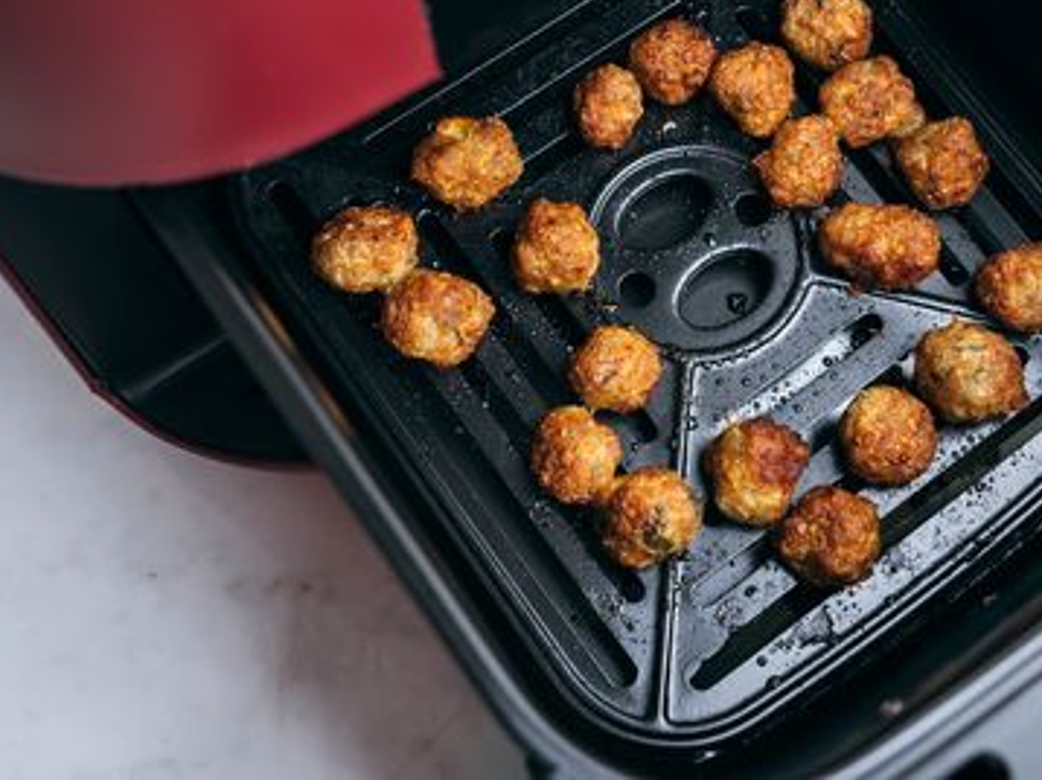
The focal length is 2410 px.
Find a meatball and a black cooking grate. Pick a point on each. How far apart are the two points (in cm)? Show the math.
Meatball: pixel (880, 245), depth ≈ 67.9 cm
Black cooking grate: pixel (708, 336), depth ≈ 68.7 cm
Difference across the image ≈ 5.5 cm
Depth difference = 68.7 - 67.9 = 0.8 cm
Straight-line distance = sqrt(difference across the image^2 + depth difference^2) = sqrt(5.5^2 + 0.8^2) = 5.6 cm
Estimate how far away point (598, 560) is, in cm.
66.3
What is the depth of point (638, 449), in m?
0.679
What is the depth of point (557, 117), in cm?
71.3
